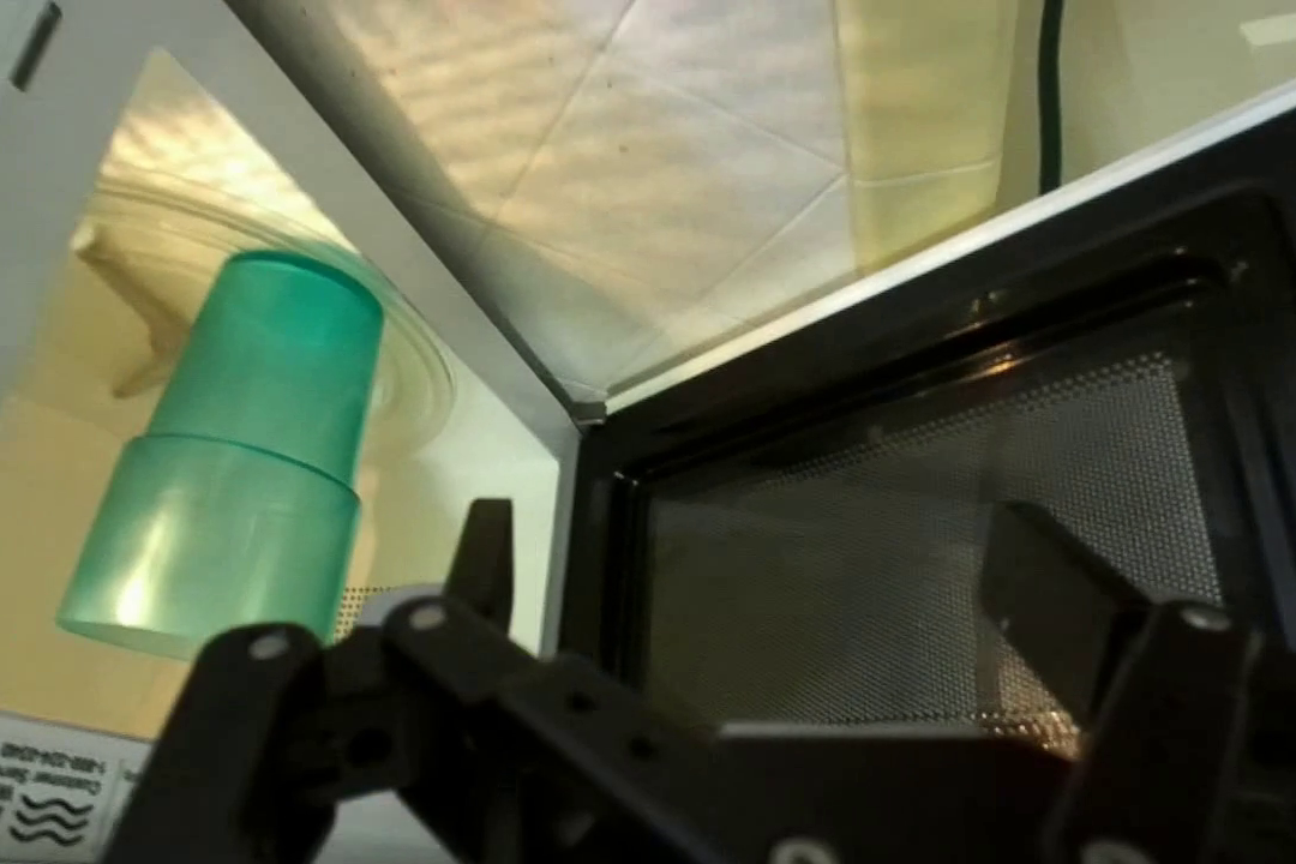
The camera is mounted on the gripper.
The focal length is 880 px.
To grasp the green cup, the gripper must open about 70 mm.
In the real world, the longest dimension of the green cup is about 145 mm.
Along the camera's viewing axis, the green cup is 280 mm out.
